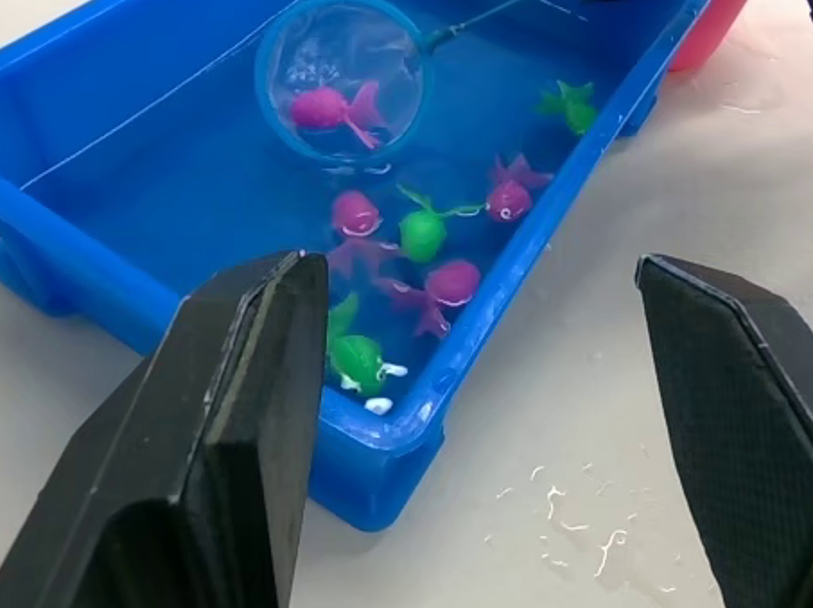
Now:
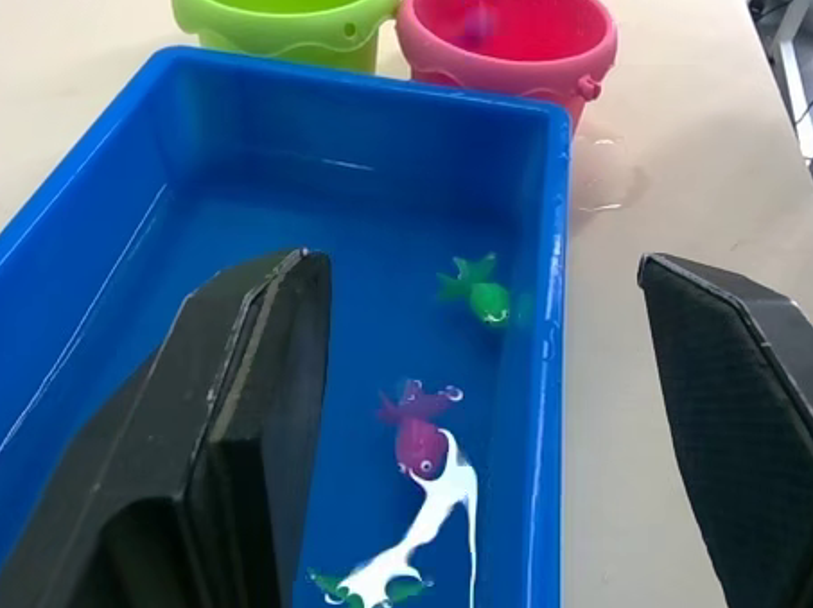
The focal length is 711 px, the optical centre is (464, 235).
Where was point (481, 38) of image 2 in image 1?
out of view
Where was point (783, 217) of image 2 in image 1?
out of view
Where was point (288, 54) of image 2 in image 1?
out of view
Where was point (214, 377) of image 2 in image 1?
on the gripper
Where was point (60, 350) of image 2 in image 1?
[242, 42]
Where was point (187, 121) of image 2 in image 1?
out of view
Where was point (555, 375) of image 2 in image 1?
[599, 151]
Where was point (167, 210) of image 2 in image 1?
out of view
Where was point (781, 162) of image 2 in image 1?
out of view
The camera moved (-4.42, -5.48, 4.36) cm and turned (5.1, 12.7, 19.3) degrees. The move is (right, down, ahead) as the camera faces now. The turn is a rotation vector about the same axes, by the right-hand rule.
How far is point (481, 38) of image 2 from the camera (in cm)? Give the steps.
In image 1: out of view, so can't triangulate
Depth ≈ 41.3 cm
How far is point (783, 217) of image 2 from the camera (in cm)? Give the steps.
In image 1: out of view, so can't triangulate
Depth ≈ 41.9 cm
